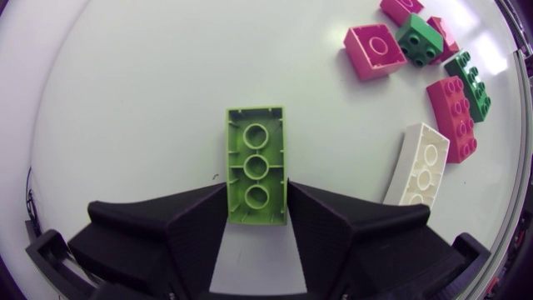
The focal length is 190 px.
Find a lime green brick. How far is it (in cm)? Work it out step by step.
Location: (256, 150)
Endpoints: (253, 107), (258, 224)
Size in the image = sqrt((258 - 253)^2 + (224 - 107)^2) = 117 px
Real size: about 6.2 cm
Distance from the camera = focal length * real size / size in the image = 190 * 6.2 / 117 = 10.1 cm
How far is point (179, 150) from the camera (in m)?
0.13
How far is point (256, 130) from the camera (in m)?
0.10
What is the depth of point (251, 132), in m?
0.10
